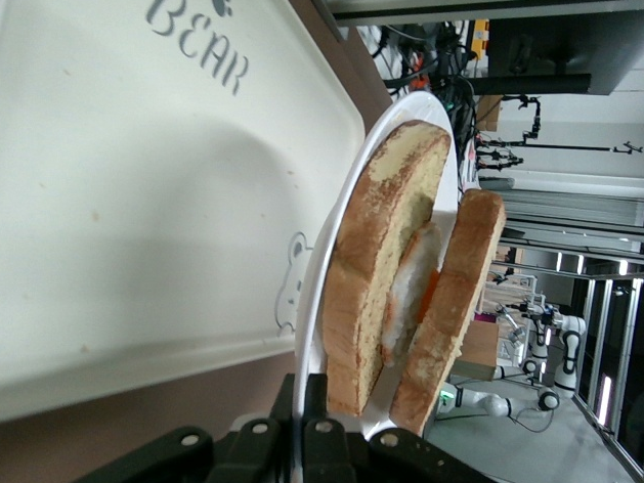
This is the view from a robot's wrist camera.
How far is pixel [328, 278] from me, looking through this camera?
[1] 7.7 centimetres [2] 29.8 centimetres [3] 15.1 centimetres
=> 3
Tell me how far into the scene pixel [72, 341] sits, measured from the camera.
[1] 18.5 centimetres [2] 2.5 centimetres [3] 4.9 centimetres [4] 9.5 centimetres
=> 1
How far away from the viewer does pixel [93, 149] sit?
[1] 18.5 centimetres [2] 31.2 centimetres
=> 1
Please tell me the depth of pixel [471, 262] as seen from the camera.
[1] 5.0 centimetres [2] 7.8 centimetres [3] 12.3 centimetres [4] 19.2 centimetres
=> 4
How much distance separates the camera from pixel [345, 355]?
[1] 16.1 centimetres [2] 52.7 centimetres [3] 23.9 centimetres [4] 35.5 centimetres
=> 1
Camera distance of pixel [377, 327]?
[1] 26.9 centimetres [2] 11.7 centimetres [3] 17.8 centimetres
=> 3
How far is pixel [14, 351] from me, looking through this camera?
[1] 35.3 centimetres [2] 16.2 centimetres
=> 2
